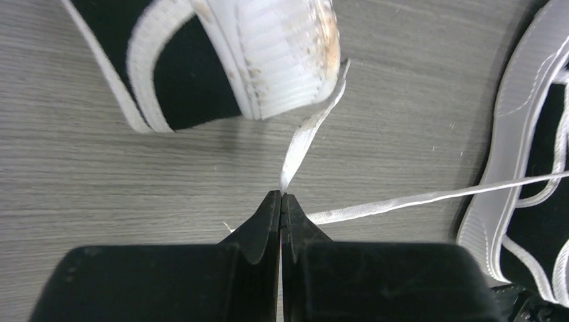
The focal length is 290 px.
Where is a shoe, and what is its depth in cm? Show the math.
Pixel: (204, 60)
Endpoints: (99, 66), (339, 66)
Size in pixels = 339 − 99 = 240 px
Physical size ≈ 8.0 cm
Distance from the camera = focal length × physical size / size in pixels = 290 × 8.0 / 240 = 9.7 cm
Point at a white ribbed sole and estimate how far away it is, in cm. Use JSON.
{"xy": [538, 60], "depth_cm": 20.0}
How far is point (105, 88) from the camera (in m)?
0.140
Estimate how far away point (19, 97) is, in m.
0.130
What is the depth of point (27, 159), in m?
0.141
